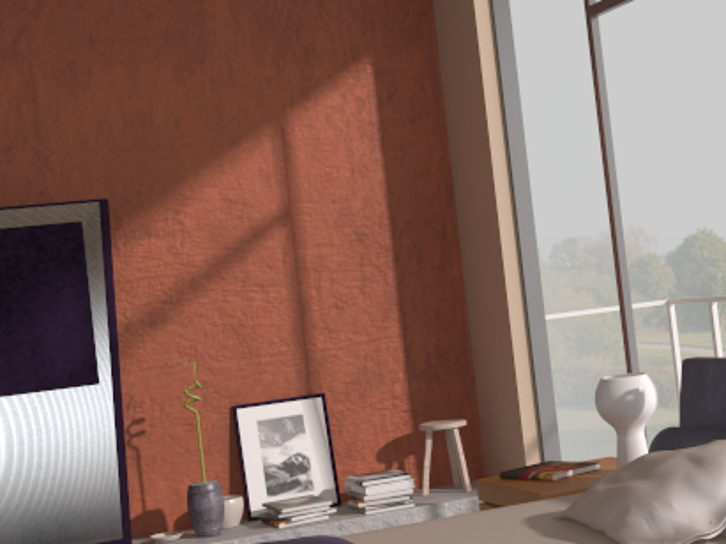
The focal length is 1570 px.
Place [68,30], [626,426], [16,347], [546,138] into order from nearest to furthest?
[626,426], [16,347], [68,30], [546,138]

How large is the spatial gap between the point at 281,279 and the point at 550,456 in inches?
62.4

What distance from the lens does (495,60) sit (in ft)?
25.0

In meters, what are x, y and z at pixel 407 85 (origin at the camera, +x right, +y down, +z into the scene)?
(0.23, -0.96, 8.10)

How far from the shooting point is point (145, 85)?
7.73 metres

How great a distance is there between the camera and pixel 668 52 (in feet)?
79.2

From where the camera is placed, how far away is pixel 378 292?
801 cm

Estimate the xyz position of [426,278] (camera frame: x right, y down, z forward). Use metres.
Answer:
(0.33, 0.03, 8.09)

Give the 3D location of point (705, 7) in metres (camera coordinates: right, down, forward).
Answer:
(5.33, -4.12, 23.88)

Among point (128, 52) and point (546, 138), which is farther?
point (546, 138)

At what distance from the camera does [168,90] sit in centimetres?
776

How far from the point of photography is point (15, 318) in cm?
710

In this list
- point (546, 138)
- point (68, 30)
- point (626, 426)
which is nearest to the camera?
point (626, 426)

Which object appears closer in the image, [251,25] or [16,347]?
[16,347]

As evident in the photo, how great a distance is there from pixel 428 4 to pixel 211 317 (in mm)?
1970

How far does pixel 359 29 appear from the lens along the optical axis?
26.4 ft

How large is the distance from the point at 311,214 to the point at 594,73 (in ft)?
6.05

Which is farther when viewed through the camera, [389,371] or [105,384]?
[389,371]

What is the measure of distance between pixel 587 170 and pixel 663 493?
20892mm

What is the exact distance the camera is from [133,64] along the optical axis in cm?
771

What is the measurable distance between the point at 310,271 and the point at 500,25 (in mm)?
1550

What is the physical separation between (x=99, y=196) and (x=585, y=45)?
1797 centimetres

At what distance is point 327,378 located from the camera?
312 inches
